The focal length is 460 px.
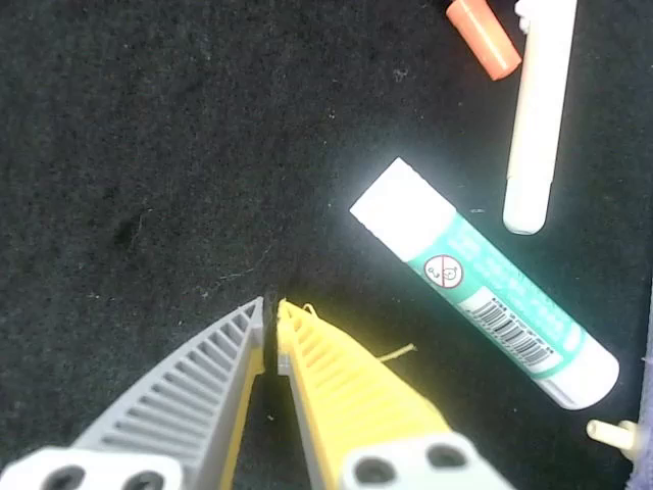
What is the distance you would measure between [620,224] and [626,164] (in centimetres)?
1.9

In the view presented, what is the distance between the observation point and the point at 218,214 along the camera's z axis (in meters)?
0.14

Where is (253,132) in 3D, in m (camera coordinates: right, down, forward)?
(-0.018, -0.032, 0.138)

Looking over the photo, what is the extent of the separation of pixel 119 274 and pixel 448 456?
3.93 inches

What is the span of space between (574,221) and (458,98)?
0.05 meters

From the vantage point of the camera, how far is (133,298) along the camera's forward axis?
13.3 centimetres

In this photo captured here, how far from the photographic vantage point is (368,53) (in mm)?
141

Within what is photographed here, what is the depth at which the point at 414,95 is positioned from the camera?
141 mm

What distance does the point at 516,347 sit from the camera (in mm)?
119

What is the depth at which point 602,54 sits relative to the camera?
0.475 feet

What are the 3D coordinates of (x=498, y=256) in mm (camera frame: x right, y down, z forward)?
(46, 5, 117)

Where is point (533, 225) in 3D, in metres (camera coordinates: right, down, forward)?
(0.065, -0.004, 0.139)

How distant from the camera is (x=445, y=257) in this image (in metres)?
0.12

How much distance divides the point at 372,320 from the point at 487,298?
3.4 cm

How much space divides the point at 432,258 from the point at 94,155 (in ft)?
0.33

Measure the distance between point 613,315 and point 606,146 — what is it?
52mm

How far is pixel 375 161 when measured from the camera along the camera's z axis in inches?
5.47

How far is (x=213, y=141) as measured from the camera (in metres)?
0.14
